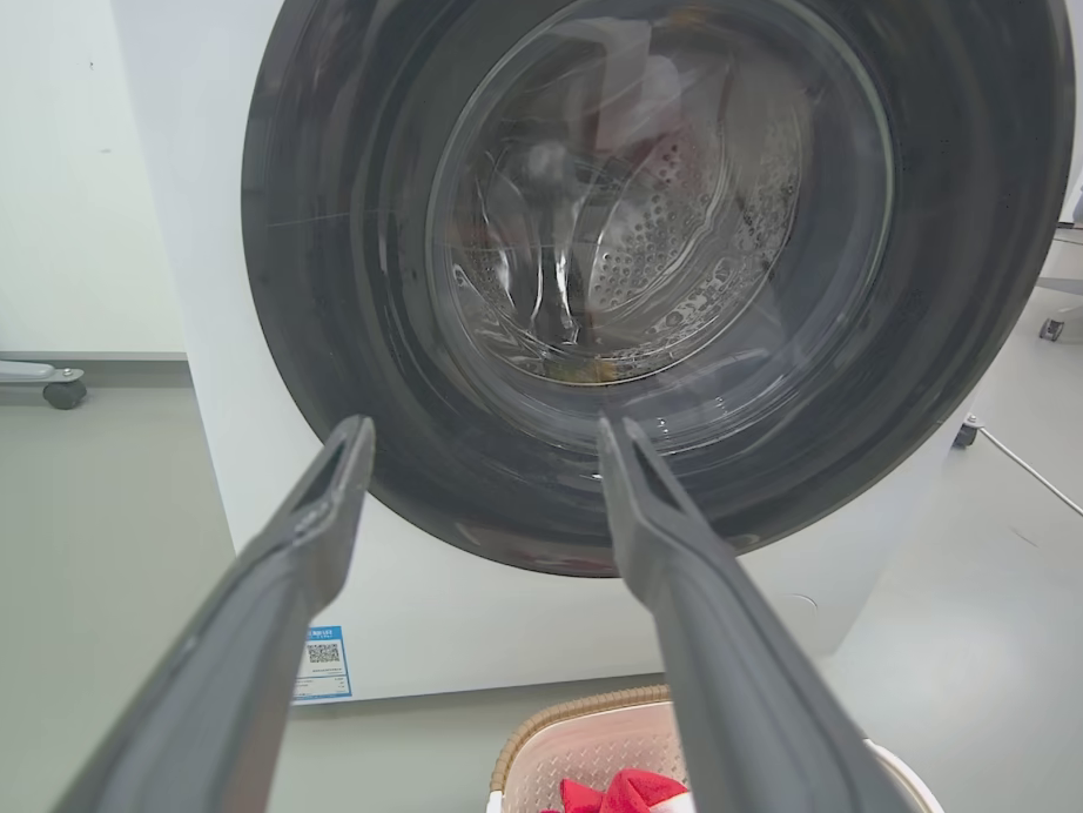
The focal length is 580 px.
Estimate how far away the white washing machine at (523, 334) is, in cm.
37.7
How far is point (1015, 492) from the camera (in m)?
1.067
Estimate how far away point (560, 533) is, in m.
0.450
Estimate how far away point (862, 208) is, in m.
0.362
